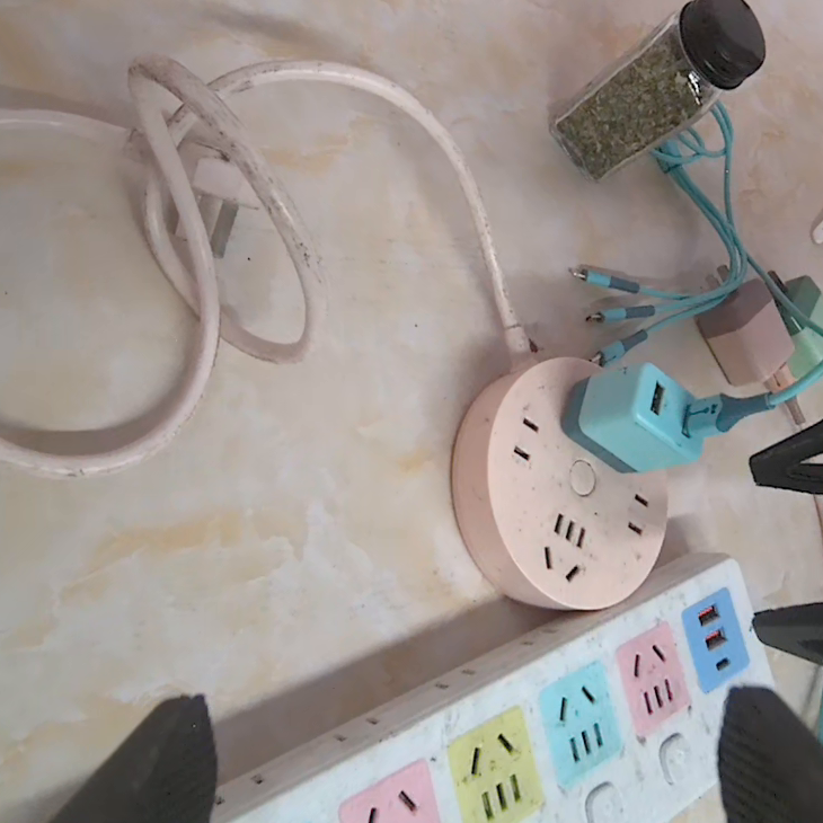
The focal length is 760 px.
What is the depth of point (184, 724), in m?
0.087
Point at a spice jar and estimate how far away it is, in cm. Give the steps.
Position in the image: (655, 98)
Edge pixels: (633, 50), (693, 122)
Span in pixels = sqrt((693 - 633)^2 + (122 - 50)^2) = 94 px
Real span ≈ 4.3 cm
Depth = focal length * real span / span in pixels = 760 * 4.3 / 94 = 34.8 cm
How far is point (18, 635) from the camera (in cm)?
23.3
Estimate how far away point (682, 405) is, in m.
0.307
